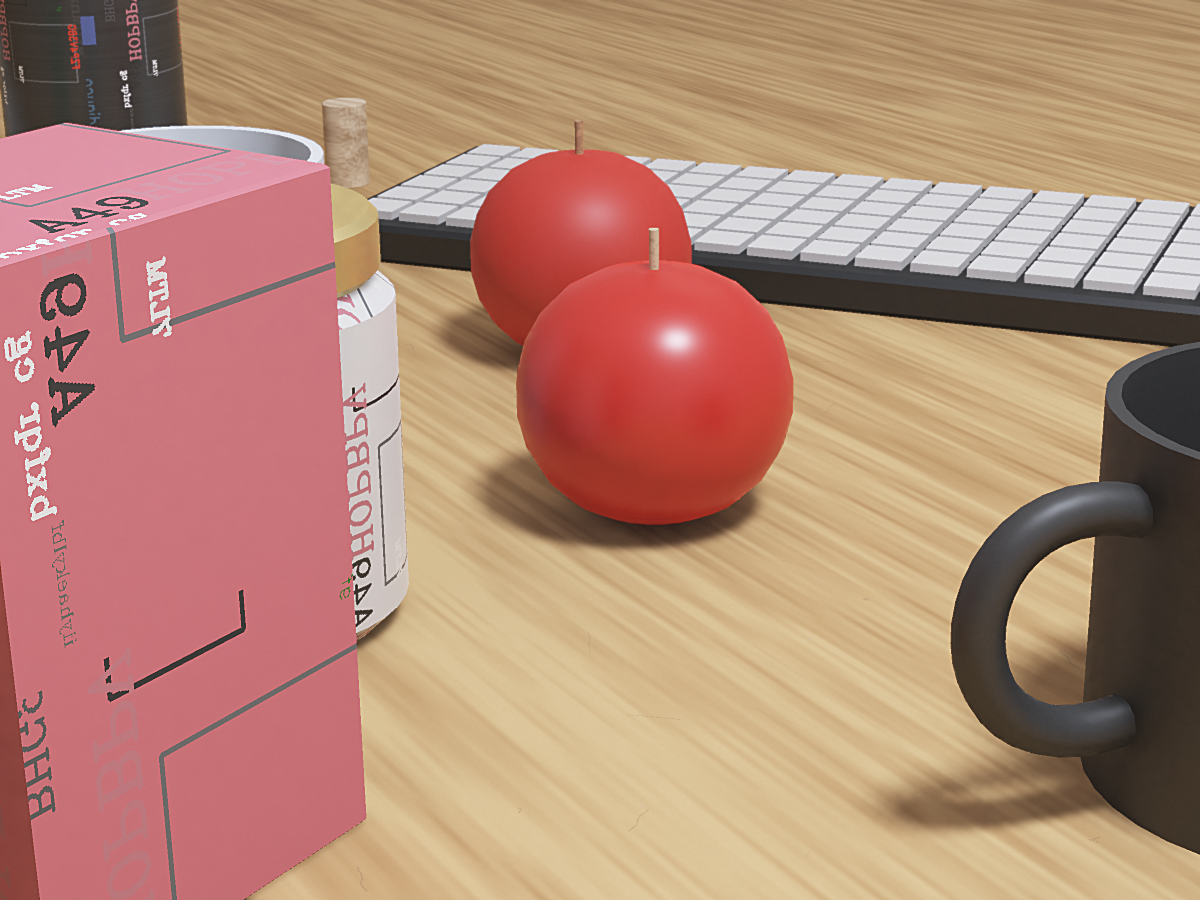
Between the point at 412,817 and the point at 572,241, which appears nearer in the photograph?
the point at 412,817

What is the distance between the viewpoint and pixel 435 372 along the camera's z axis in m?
0.679

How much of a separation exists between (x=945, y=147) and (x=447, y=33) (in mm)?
381

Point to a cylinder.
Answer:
(346, 141)

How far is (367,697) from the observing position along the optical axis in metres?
0.474

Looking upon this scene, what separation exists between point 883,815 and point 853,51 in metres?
0.803

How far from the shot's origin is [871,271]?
728 millimetres

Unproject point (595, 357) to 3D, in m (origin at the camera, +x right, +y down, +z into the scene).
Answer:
(-0.001, -0.022, 0.530)

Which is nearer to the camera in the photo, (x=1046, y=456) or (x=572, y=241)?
(x=1046, y=456)

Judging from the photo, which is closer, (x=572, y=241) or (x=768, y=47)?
(x=572, y=241)

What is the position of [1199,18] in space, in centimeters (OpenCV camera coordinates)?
(34.1, -24.6, 125.5)

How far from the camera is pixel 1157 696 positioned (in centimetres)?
40.9

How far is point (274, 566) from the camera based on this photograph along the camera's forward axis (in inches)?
15.27

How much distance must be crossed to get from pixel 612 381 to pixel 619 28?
754mm

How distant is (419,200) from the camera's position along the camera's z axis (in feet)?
2.680

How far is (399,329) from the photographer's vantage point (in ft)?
2.366

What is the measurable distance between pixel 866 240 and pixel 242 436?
16.38 inches

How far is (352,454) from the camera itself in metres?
0.477
